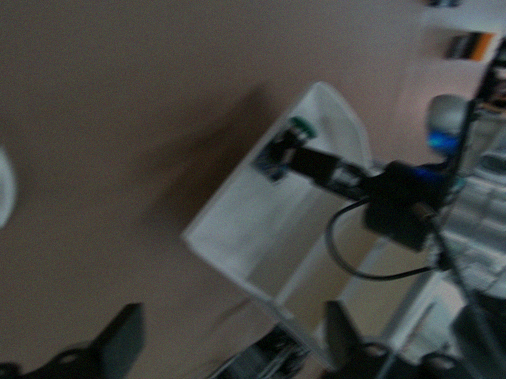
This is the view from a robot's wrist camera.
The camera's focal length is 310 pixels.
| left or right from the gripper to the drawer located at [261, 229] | right |
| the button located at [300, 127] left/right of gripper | right |
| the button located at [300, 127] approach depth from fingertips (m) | 0.21 |
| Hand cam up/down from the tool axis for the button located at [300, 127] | up |
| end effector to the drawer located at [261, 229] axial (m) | 0.29 |
